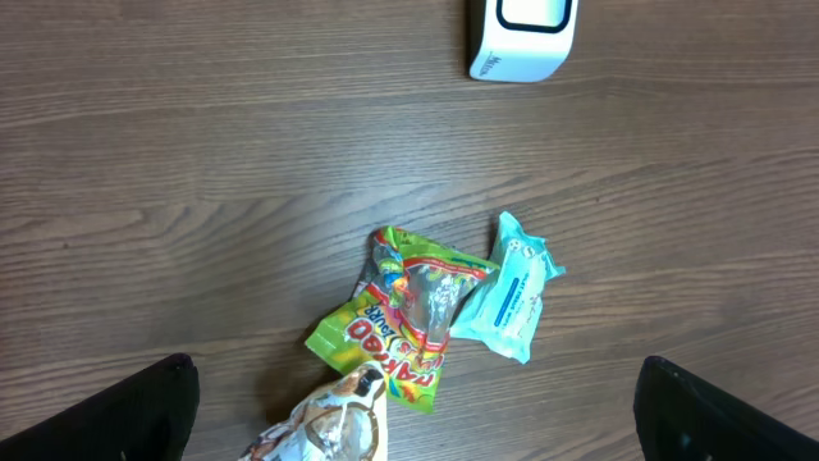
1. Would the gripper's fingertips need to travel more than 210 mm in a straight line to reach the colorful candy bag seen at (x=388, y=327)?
Yes
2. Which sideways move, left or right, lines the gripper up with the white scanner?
Right
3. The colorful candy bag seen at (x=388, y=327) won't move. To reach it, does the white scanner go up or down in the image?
Down
